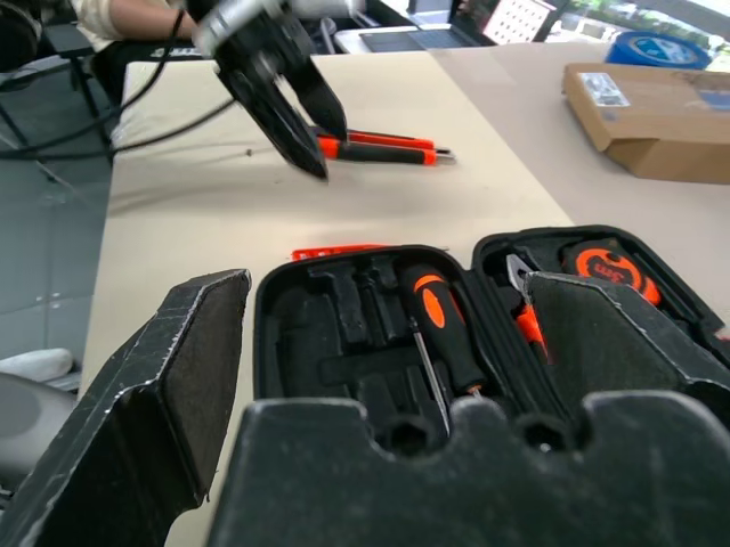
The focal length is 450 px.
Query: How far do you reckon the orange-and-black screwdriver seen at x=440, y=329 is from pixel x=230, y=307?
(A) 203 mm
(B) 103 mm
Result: A
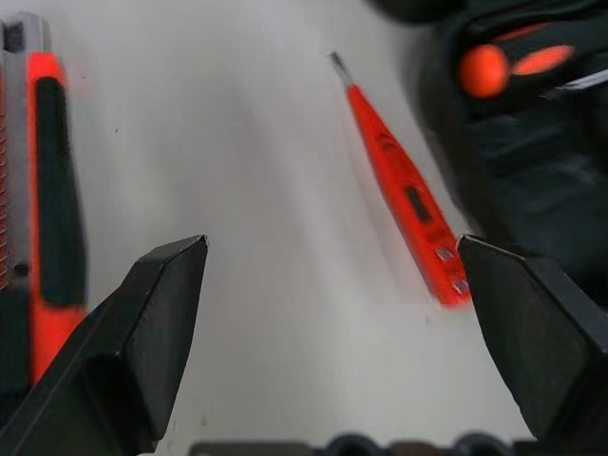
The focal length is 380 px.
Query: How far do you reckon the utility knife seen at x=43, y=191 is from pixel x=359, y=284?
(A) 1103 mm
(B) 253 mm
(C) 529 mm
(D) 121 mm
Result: D
